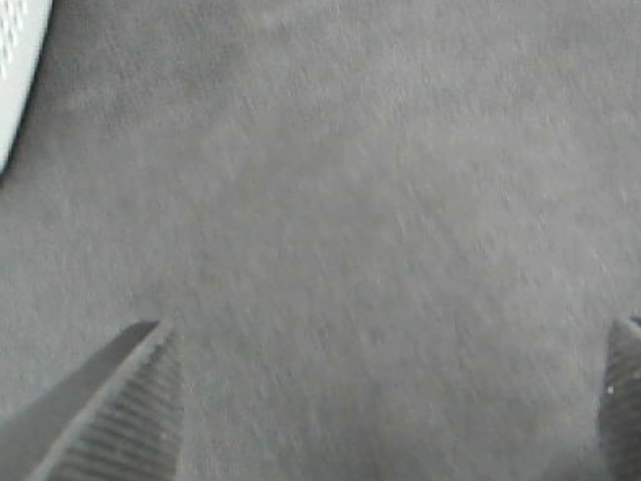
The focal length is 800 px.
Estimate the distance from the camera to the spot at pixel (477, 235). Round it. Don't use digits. thirty-seven centimetres
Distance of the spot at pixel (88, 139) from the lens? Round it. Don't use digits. forty-two centimetres
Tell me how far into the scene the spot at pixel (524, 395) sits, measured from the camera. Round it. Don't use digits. thirty-four centimetres
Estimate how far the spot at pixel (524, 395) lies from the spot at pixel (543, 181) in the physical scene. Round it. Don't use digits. ten centimetres
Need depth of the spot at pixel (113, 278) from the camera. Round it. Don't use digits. thirty-nine centimetres
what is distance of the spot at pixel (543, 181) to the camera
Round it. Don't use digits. thirty-eight centimetres
